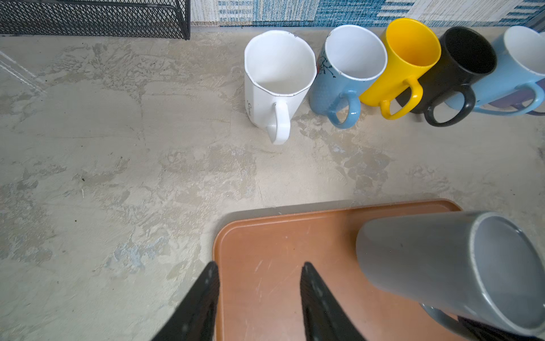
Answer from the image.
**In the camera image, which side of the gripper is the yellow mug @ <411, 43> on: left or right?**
Right.

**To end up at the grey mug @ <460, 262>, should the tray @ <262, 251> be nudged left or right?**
Right.

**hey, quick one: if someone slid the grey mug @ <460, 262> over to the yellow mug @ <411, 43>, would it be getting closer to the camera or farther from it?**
Farther.

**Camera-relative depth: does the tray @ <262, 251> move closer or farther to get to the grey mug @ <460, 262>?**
Closer.

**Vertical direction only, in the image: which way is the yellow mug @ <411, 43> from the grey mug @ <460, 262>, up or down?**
Up.

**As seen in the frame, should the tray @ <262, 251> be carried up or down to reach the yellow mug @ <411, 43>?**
Up.

